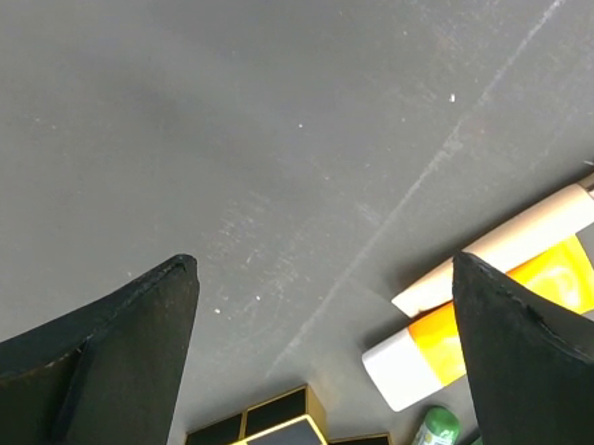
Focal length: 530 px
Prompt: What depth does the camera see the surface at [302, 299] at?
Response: approx. 25.9 cm

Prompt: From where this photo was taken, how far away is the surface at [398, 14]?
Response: approx. 20.8 cm

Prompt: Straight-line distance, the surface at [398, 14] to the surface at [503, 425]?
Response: approx. 16.2 cm

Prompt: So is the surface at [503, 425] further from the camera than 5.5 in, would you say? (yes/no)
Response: no

